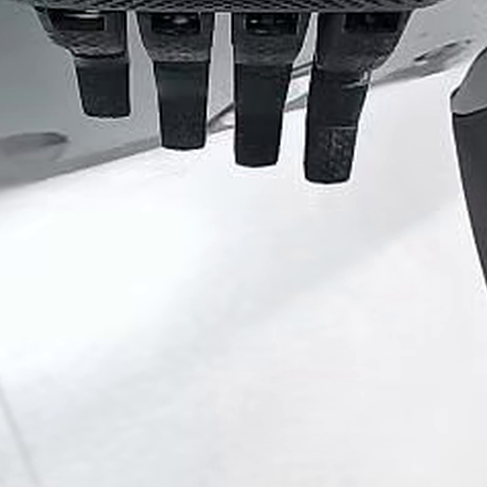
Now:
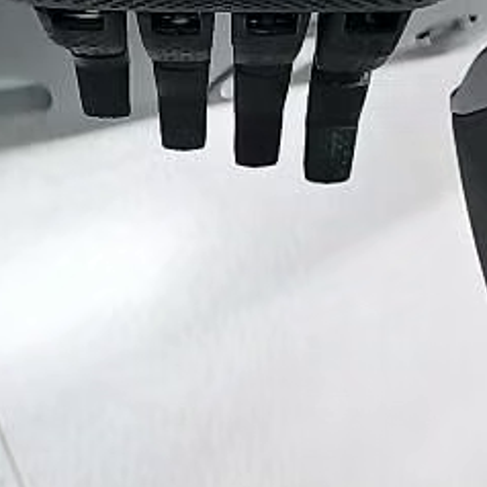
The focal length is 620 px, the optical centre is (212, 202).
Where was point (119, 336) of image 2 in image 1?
[133, 355]
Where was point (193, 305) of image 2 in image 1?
[202, 323]
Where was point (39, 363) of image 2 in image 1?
[59, 383]
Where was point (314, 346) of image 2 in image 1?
[317, 358]
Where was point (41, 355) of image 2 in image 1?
[61, 375]
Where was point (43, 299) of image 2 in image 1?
[62, 323]
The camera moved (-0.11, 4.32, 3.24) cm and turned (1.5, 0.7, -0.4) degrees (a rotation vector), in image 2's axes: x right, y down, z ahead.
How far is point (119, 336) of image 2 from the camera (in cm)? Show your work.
Match in image 1: (133, 355)
Lens distortion: small
Without the rotation = (133, 355) rotated by (-1.5, -0.7, 0.4) degrees = (124, 372)
Parallax in y = 372 - 336 = 36 px
Pixels from centre = 372 - 202 = 170 px
Depth = (focal length * move down - pixels from centre * move ahead) / parallax = (620 * 4.32 - 170 * 3.24) / 36 = (2678.4 - 550.8) / 36 = 2127.6 / 36 = 59.1 cm
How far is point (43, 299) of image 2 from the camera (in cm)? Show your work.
Match in image 1: (62, 323)
Lens distortion: small
Without the rotation = (62, 323) rotated by (-1.5, -0.7, 0.4) degrees = (52, 339)
Parallax in y = 339 - 299 = 40 px
Pixels from centre = 339 - 202 = 137 px
Depth = (focal length * move down - pixels from centre * move ahead) / parallax = (620 * 4.32 - 137 * 3.24) / 40 = (2678.4 - 443.88) / 40 = 2234.52 / 40 = 55.9 cm
